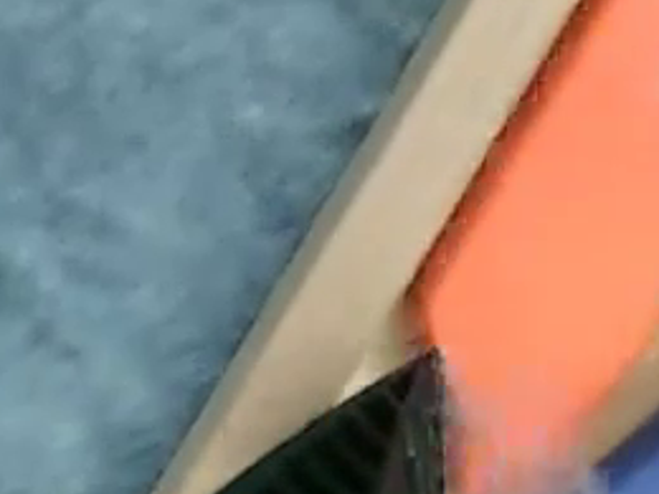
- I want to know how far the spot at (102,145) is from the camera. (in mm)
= 120
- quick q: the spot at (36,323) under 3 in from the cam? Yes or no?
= No
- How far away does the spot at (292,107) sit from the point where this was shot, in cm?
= 12.4
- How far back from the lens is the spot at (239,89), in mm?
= 122
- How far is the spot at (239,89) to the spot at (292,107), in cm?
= 0.6
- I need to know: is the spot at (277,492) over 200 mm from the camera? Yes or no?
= No
